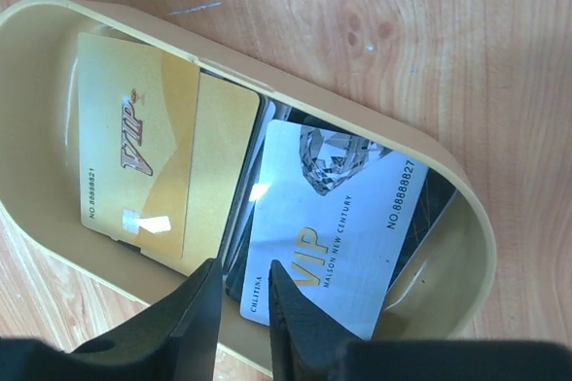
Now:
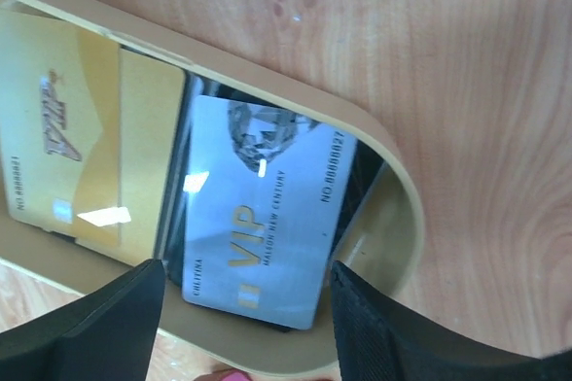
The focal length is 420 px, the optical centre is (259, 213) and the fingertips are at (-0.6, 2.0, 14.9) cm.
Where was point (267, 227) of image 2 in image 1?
[330, 249]
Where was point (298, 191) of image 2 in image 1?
[364, 217]
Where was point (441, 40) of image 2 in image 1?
[518, 73]
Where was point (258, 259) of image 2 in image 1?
[318, 281]
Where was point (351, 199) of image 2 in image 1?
[418, 228]
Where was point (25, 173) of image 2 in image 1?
[100, 184]
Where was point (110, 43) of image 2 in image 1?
[192, 67]
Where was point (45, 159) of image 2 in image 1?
[119, 172]
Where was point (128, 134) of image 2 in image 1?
[200, 153]
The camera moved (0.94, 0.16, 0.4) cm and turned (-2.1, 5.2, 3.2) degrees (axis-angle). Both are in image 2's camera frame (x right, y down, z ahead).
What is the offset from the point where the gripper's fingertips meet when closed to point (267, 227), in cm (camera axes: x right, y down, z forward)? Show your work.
In image 1: (330, 249)
Lens distortion: small
Corrected for the turn = (330, 249) rotated by (2.1, -5.2, -3.2) degrees = (293, 230)
Shift in x = 293 - 267 = 26 px
Pixels from centre = 293 - 259 = 34 px
Depth = (focal length × move right - pixels from centre × move ahead) / shift = (420 × 0.94 - 34 × 0.4) / 26 = (394.8 - 13.6) / 26 = 381.2 / 26 = 14.7 cm
Right of the camera = (x - centre x) × depth / focal length = (267 - 259) × 14.7 / 420 = 0.3 cm
Down from the camera = (y - centre y) × depth / focal length = (227 - 213) × 14.7 / 420 = 0.5 cm
Offset = (right, down, depth) - fingertips = (0.3, 0.5, 14.7) - (-0.6, 2.0, 14.9) = (0.9, -1.5, -0.2) cm
Between the fingers? maybe
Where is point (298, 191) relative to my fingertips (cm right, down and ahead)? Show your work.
In image 1: (364, 217)
Lens distortion: small
Corrected for the turn = (364, 217) rotated by (2.1, -5.2, -3.2) degrees = (324, 197)
Shift in x = 324 - 298 = 26 px
Pixels from centre = 324 - 259 = 65 px
Depth = (focal length × move right - pixels from centre × move ahead) / shift = (420 × 0.94 - 65 × 0.4) / 26 = (394.8 - 26) / 26 = 368.8 / 26 = 14.2 cm
Right of the camera = (x - centre x) × depth / focal length = (298 - 259) × 14.2 / 420 = 1.3 cm
Down from the camera = (y - centre y) × depth / focal length = (191 - 213) × 14.2 / 420 = -0.7 cm
Offset = (right, down, depth) - fingertips = (1.3, -0.7, 14.2) - (-0.6, 2.0, 14.9) = (1.9, -2.7, -0.7) cm
Between the fingers? no
